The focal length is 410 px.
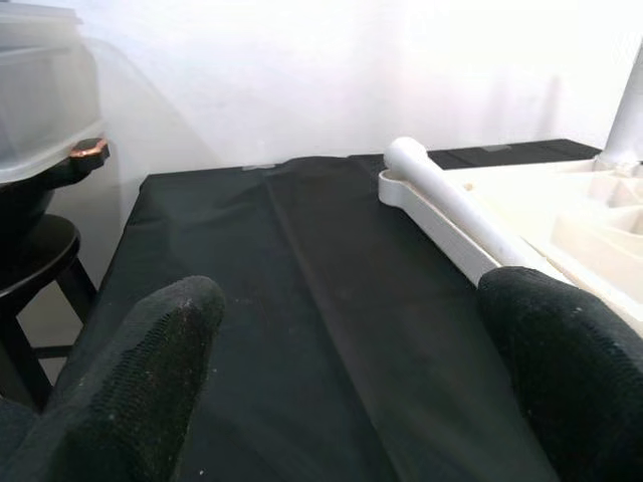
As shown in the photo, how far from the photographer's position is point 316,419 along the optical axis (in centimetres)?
27.4

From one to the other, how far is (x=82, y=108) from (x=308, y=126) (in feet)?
1.042

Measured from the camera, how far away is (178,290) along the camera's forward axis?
0.290 ft

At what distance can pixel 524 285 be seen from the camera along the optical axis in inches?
3.47

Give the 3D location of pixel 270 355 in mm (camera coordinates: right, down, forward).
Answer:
(-42, 91, 322)

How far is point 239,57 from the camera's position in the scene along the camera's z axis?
0.594 m

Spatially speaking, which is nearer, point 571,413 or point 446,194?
point 571,413

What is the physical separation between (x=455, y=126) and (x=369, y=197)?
0.260 meters

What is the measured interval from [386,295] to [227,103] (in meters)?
0.403

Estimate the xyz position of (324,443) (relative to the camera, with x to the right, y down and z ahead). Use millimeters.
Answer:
(0, 128, 258)

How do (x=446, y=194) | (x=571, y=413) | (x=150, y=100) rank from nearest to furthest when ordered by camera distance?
(x=571, y=413) → (x=446, y=194) → (x=150, y=100)

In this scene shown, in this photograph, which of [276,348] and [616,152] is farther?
[616,152]

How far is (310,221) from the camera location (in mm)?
510

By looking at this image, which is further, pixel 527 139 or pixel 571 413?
pixel 527 139

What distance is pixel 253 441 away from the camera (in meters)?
0.259

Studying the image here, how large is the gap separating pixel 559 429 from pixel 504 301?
0.028 m

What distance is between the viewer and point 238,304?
0.373 m

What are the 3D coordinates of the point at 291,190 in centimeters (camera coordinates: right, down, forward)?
(-4.6, -7.3, 59.4)

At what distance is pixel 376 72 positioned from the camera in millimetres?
649

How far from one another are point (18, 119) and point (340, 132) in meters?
0.438

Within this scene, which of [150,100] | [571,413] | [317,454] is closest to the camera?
[571,413]

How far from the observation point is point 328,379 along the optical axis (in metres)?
0.304

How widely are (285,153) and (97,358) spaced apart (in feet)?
2.066
